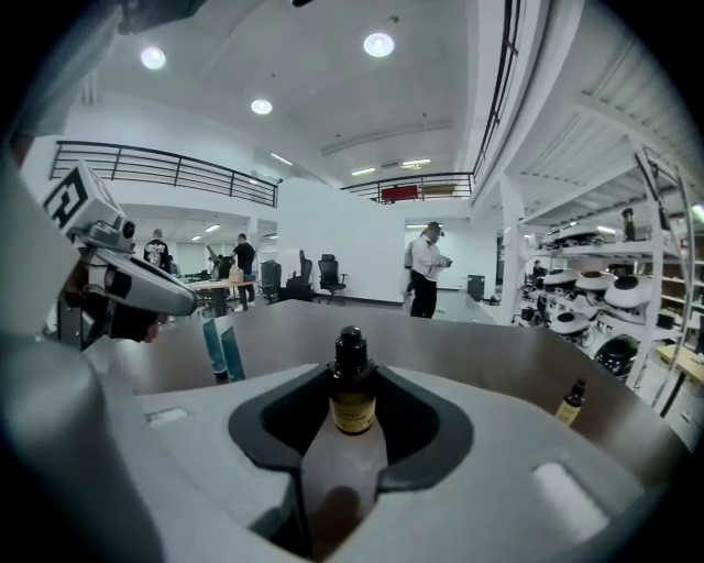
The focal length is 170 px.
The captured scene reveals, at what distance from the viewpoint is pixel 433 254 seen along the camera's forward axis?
2010mm

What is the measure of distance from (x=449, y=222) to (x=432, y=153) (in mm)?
3666

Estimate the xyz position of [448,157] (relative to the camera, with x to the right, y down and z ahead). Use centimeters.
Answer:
(409.5, -563.1, 561.1)

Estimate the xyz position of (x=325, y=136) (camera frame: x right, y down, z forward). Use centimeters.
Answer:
(-109.3, -566.9, 499.0)

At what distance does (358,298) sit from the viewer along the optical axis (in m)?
3.943

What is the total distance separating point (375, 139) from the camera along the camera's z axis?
502.7 centimetres

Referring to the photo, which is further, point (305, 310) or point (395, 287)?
point (395, 287)

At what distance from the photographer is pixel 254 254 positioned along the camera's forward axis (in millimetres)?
3179

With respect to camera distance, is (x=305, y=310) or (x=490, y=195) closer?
(x=305, y=310)

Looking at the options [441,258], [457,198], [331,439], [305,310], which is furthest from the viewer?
[457,198]

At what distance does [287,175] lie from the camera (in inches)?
247.04

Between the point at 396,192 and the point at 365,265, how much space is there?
2.842m

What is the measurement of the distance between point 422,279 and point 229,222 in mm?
5642

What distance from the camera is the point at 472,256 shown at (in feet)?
15.370

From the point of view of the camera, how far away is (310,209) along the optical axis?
4.109m

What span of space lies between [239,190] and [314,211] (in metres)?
2.389

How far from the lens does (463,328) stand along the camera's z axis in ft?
1.587
